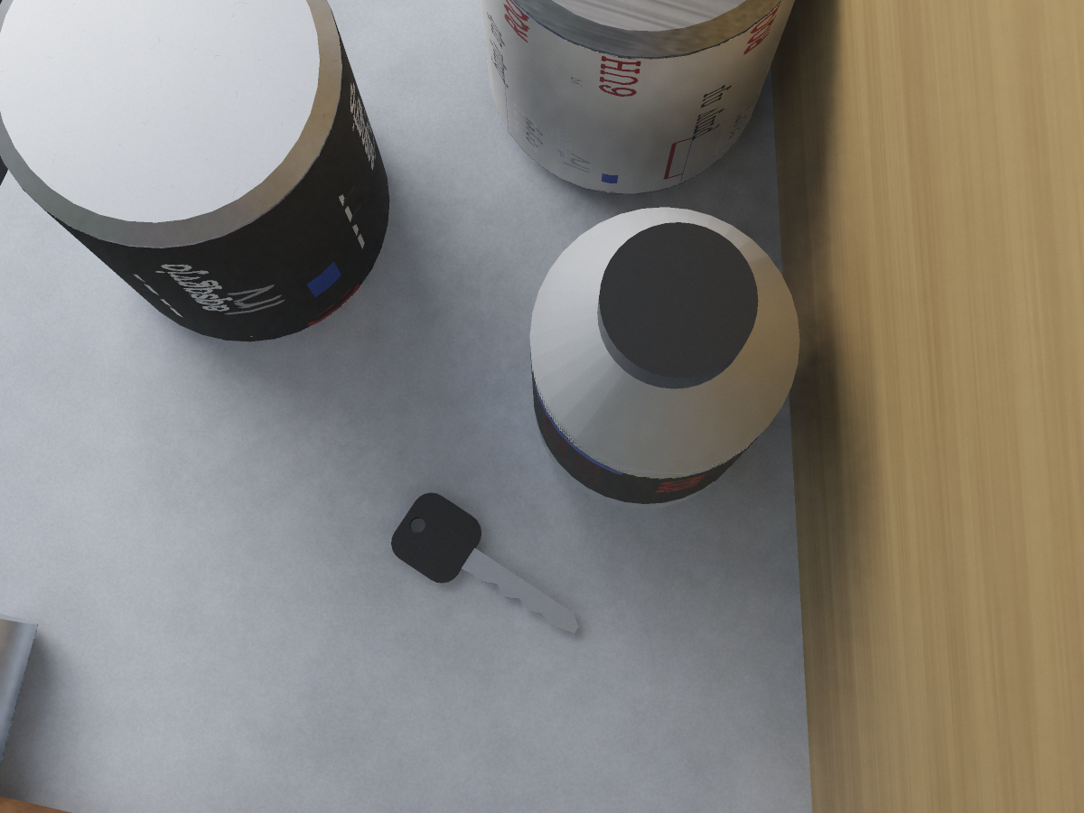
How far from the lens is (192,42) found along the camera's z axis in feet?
1.102

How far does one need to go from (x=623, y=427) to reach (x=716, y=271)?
4.2 centimetres

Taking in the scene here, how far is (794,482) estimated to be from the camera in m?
0.431

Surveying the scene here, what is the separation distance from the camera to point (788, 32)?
41.7 cm

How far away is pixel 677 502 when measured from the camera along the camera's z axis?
0.429 meters

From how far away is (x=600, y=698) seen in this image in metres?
0.424

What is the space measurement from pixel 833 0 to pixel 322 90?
0.111m

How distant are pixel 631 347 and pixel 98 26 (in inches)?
5.06

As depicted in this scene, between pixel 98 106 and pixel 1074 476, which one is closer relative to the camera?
pixel 1074 476

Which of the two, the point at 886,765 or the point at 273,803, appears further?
the point at 273,803

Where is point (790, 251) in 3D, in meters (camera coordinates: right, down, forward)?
(0.064, -0.040, 0.424)

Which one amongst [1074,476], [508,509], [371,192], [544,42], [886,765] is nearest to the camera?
[1074,476]

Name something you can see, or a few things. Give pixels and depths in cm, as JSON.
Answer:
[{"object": "key", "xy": [459, 552], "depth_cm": 42.7}]

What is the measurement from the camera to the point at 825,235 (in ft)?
1.225

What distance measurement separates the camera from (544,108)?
392 millimetres

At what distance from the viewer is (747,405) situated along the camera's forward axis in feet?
1.108

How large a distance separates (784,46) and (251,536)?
0.614 ft

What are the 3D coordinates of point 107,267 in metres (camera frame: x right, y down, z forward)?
(-0.116, -0.037, 0.442)
